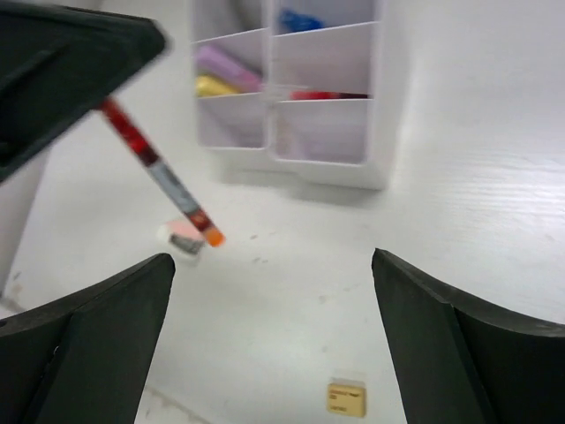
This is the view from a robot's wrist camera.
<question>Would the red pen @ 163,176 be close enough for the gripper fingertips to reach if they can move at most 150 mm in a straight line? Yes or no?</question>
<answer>yes</answer>
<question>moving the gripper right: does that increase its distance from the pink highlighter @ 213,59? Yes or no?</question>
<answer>yes</answer>
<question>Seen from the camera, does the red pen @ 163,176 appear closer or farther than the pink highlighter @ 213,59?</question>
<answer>closer</answer>
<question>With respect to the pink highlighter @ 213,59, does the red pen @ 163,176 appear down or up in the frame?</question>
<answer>down</answer>
